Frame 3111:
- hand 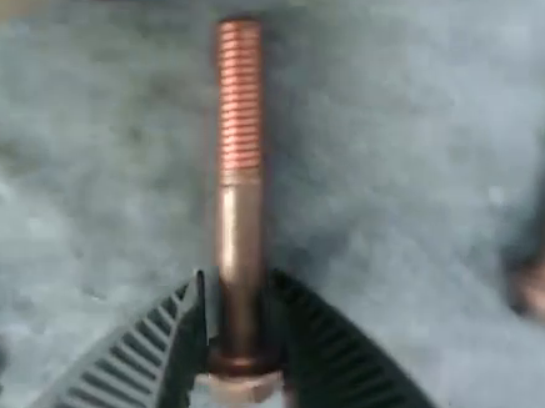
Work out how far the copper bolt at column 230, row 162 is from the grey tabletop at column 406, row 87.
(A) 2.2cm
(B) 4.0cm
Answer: B
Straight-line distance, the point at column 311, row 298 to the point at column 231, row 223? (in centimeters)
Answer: 2.3cm
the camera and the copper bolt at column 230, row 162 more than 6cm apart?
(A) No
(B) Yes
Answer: B
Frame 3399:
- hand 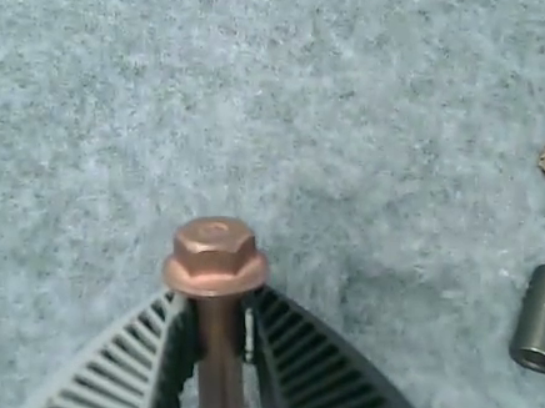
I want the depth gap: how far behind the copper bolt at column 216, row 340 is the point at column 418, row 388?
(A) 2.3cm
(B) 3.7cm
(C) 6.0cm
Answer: C
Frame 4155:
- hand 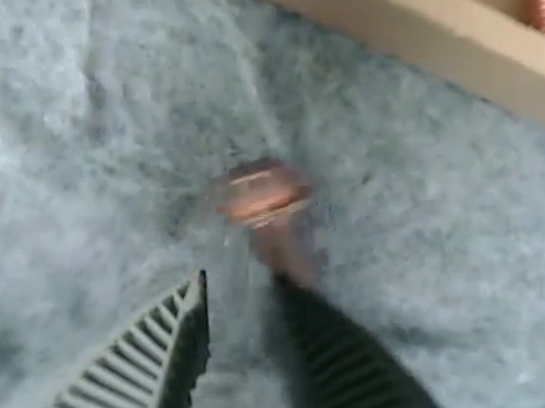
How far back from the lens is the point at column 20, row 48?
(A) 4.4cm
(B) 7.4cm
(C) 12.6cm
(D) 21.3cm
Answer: C
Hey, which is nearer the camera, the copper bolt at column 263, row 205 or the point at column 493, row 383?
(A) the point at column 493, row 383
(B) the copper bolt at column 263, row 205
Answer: B
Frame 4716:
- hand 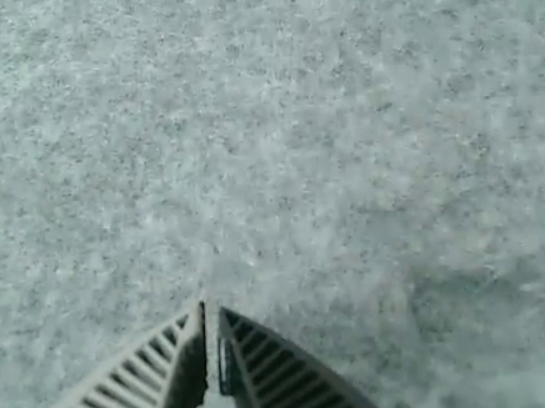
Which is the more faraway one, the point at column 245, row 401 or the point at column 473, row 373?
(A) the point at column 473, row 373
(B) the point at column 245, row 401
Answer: A
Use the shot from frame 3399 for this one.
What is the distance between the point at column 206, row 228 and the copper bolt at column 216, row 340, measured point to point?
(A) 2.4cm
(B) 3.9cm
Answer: A
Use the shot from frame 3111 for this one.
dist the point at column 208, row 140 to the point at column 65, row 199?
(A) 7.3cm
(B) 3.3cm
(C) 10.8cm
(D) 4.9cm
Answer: B
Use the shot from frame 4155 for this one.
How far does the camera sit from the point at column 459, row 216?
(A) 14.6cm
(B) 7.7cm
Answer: A
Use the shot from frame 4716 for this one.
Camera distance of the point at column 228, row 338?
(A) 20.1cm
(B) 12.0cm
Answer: B
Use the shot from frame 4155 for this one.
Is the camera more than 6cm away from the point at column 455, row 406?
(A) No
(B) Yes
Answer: B
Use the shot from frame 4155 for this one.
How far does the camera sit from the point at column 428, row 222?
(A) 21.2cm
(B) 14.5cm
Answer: B
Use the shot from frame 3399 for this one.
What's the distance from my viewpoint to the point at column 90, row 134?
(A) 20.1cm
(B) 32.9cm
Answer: A
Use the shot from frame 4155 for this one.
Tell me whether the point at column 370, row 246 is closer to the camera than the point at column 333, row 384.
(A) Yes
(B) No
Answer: B
